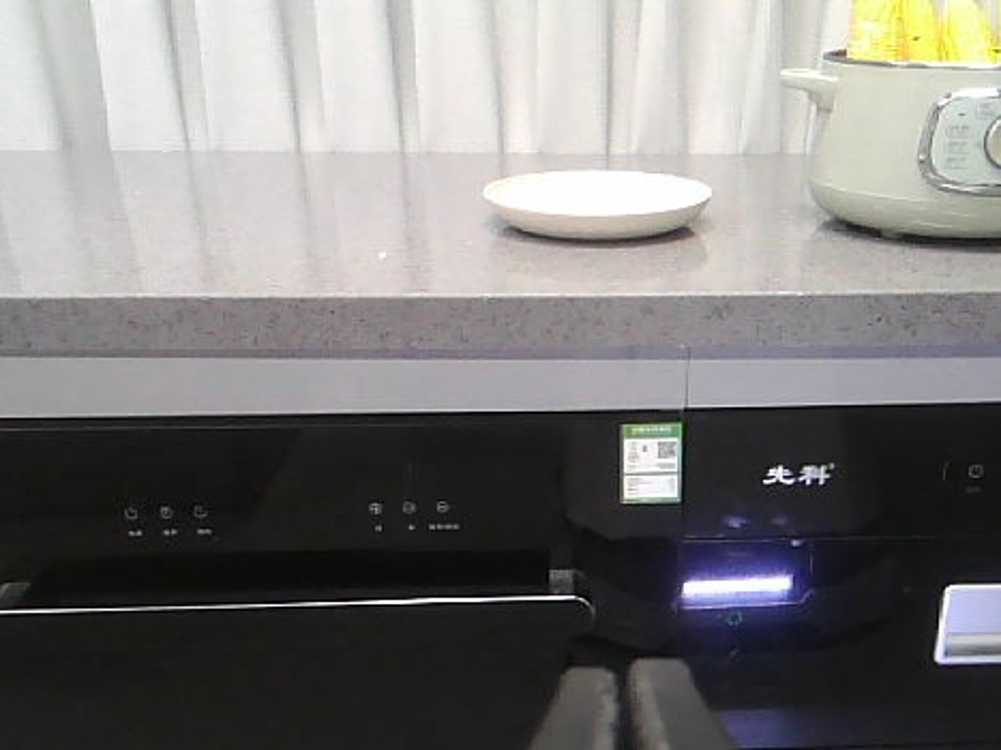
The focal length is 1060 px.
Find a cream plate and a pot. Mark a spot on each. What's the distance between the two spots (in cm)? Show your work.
Cream plate: pixel (631, 215), depth ≈ 82.7 cm
Pot: pixel (965, 151), depth ≈ 78.3 cm
Difference in the image plane ≈ 24.7 cm
Depth difference = 82.7 − 78.3 = 4.4 cm
Total distance = √(difference in the image plane² + depth difference²) = √(24.7² + 4.4²) = 25.1 cm
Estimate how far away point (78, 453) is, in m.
0.752
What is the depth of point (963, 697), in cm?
88.6
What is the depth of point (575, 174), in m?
0.992
